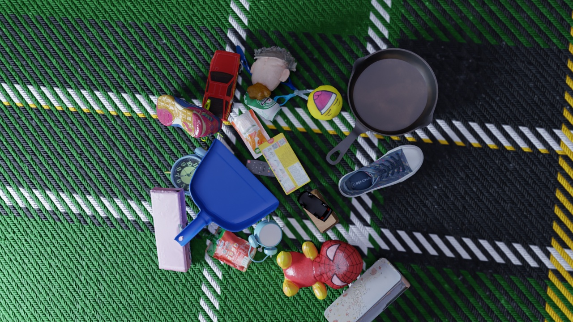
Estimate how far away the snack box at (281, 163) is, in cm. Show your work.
Edge pixels: (269, 138), (299, 188)
Physical span ≈ 15.4 cm
Apparent span = √((299 - 269)² + (188 - 138)²) = 58 px
Focal length ≈ 410 px
Distance from the camera = focal length · physical span / apparent span = 410 · 15.4 / 58 = 108.9 cm
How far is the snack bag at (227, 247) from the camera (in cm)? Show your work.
Edge pixels: (206, 243), (251, 261)
Physical span ≈ 13.2 cm
Apparent span = √((251 - 206)² + (261 - 243)²) = 48 px
Distance from the camera = focal length · physical span / apparent span = 410 · 13.2 / 48 = 112.8 cm
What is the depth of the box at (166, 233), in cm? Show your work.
Edge pixels: (166, 187), (175, 271)
Physical span ≈ 22.5 cm
Apparent span = √((175 - 166)² + (271 - 187)²) = 84 px
Distance from the camera = focal length · physical span / apparent span = 410 · 22.5 / 84 = 109.8 cm
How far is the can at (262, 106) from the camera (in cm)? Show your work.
Edge pixels: (245, 93), (276, 114)
Physical span ≈ 10.2 cm
Apparent span = √((276 - 245)² + (114 - 93)²) = 37 px
Distance from the camera = focal length · physical span / apparent span = 410 · 10.2 / 37 = 113.0 cm
